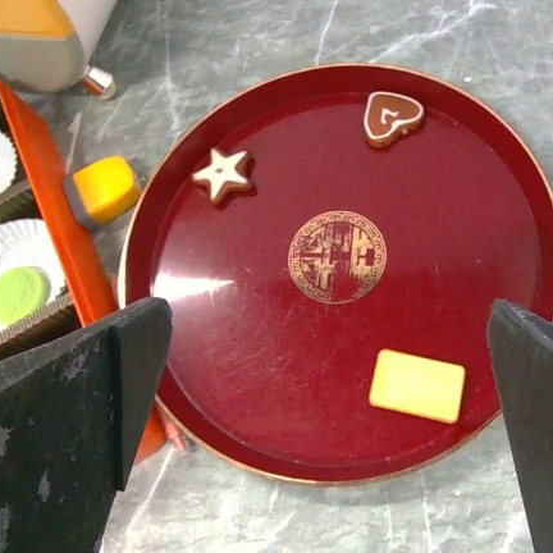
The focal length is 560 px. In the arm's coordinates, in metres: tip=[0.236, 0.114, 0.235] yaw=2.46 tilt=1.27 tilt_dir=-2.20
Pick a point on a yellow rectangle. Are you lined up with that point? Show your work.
Yellow rectangle: pixel (416, 387)
Spot straight below the gripper: (398, 406)
Gap right in the image: about 0.011 m
Gap up in the image: about 0.012 m
Image right, in the arm's axes = (cos(yaw), sin(yaw)) = (cos(2.46), sin(2.46)) = (-0.777, 0.630)
Image up, in the arm's axes = (-sin(yaw), cos(yaw)) = (-0.630, -0.777)
Move = gap right * image right + gap up * image up = 0.011 * (-0.777, 0.630) + 0.012 * (-0.630, -0.777) = (-0.016, -0.002) m
Goal = tip + move = (0.236, 0.114) + (-0.016, -0.002) = (0.220, 0.112) m
Length of the move = sqrt((-0.016)^2 + (-0.002)^2) = 0.016 m
Lined up (within 0.02 m)? 0.016 < 0.02, so yes
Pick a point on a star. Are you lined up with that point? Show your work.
Star: pixel (224, 178)
Spot straight below the gripper: (398, 406)
Gap right in the image: about -0.126 m
Gap up in the image: about 0.168 m
Image right, in the arm's axes = (cos(yaw), sin(yaw)) = (cos(2.46), sin(2.46)) = (-0.777, 0.630)
Image up, in the arm's axes = (-sin(yaw), cos(yaw)) = (-0.630, -0.777)
Move = gap right * image right + gap up * image up = -0.126 * (-0.777, 0.630) + 0.168 * (-0.630, -0.777) = (-0.008, -0.210) m
Goal = tip + move = (0.236, 0.114) + (-0.008, -0.210) = (0.228, -0.096) m
Length of the move = sqrt((-0.008)^2 + (-0.210)^2) = 0.210 m
Lined up (within 0.02 m)? 0.210 >= 0.02, so no
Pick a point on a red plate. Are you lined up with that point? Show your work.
Red plate: pixel (273, 353)
Spot straight below the gripper: (398, 406)
Gap right in the image: about -0.084 m
Gap up in the image: about 0.037 m
Image right, in the arm's axes = (cos(yaw), sin(yaw)) = (cos(2.46), sin(2.46)) = (-0.777, 0.630)
Image up, in the arm's axes = (-sin(yaw), cos(yaw)) = (-0.630, -0.777)
Move = gap right * image right + gap up * image up = -0.084 * (-0.777, 0.630) + 0.037 * (-0.630, -0.777) = (0.042, -0.082) m
Goal = tip + move = (0.236, 0.114) + (0.042, -0.082) = (0.278, 0.032) m
Length of the move = sqrt(0.042^2 + (-0.082)^2) = 0.092 m
Lined up (within 0.02 m)? 0.092 >= 0.02, so no
